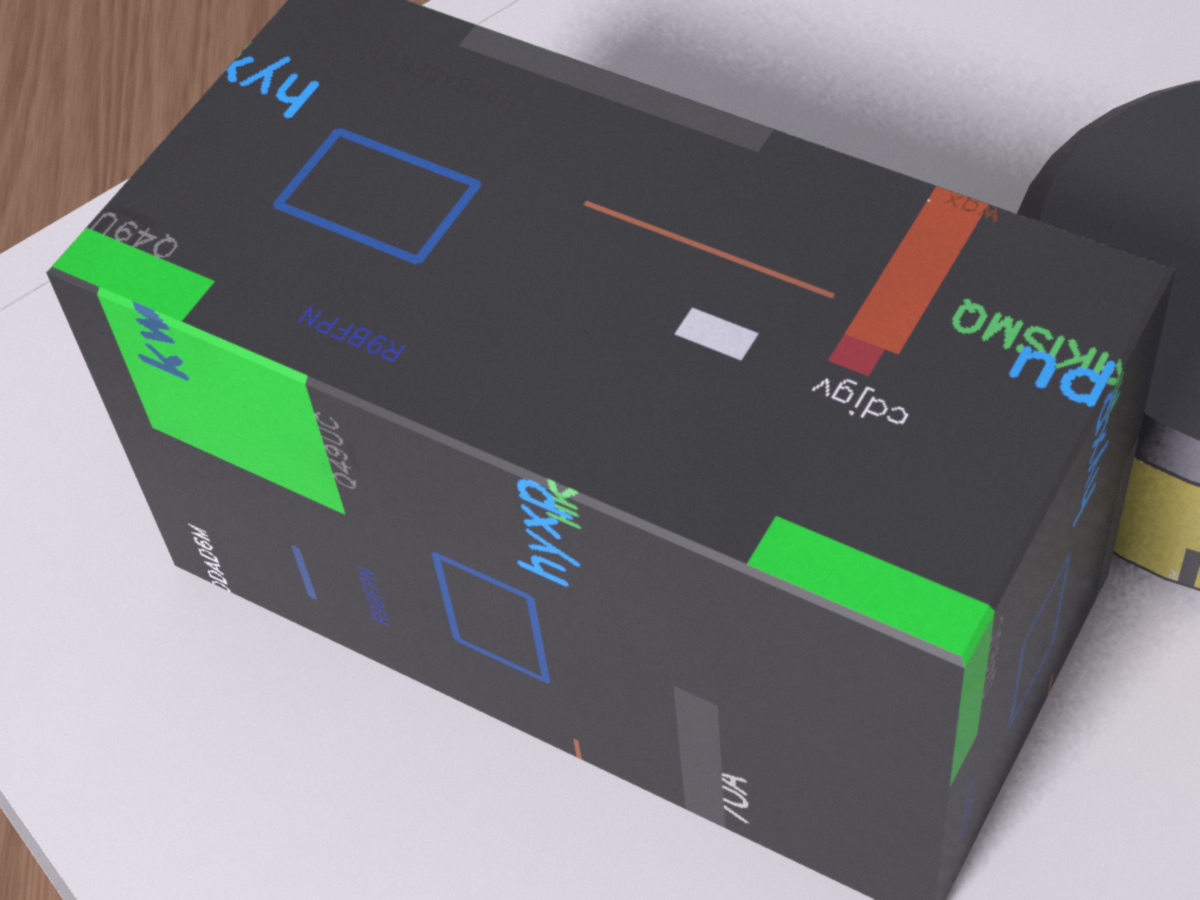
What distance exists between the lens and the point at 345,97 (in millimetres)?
304

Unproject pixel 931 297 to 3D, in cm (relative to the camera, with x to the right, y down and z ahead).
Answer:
(4.2, -1.9, 27.5)

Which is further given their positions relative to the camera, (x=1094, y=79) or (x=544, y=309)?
(x=1094, y=79)

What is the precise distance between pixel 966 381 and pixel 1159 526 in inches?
2.72

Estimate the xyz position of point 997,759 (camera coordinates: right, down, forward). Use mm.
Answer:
(55, 43, 300)

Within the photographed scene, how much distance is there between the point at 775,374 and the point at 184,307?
3.08 inches

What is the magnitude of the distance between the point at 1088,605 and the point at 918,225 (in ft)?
0.251

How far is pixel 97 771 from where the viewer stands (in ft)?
1.082

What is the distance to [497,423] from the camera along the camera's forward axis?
0.881 feet

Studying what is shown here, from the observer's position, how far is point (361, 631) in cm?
33.0

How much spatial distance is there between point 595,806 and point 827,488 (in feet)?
0.271

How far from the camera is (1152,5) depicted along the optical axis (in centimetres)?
40.8

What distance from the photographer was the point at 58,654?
343mm

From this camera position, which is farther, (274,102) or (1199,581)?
(1199,581)

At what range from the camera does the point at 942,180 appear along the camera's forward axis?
1.268ft

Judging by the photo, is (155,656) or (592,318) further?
(155,656)

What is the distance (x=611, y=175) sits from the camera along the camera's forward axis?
0.291m

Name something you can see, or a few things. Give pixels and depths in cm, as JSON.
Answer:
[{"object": "box", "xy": [626, 421], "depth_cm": 26.7}]
